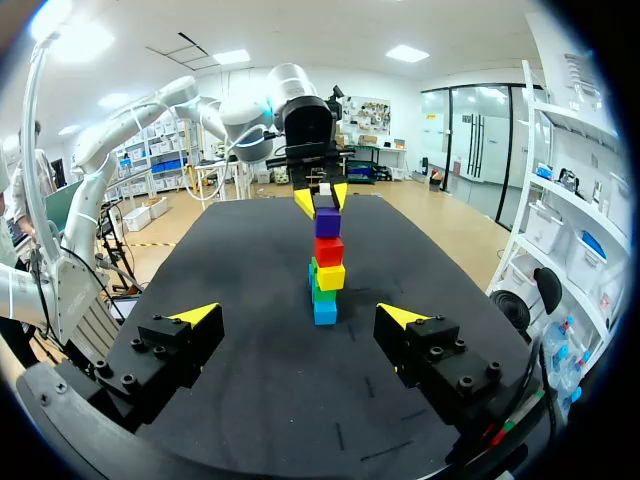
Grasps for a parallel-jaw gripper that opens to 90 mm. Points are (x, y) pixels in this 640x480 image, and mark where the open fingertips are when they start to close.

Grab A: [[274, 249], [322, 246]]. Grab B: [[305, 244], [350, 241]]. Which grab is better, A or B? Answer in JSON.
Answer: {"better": "B", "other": "finger_hits_object"}

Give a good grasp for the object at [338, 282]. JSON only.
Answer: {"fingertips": [[304, 244], [352, 244]]}

